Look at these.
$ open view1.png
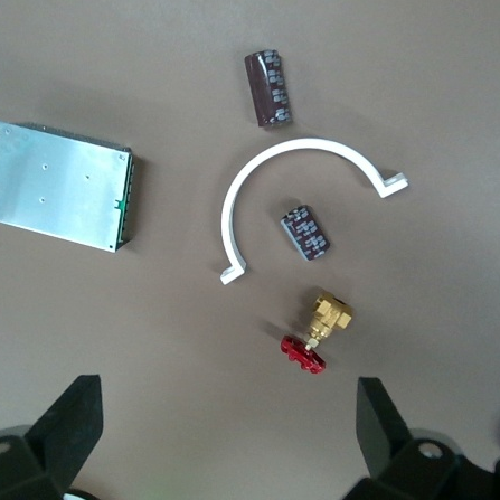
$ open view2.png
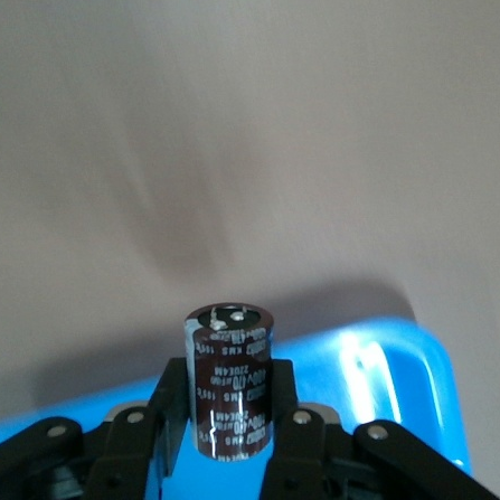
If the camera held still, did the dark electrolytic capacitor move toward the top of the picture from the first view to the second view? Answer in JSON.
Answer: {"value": "no"}
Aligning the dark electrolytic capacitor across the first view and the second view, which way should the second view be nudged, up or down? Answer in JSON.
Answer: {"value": "up"}
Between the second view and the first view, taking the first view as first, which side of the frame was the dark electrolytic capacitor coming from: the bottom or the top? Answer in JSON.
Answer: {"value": "the top"}
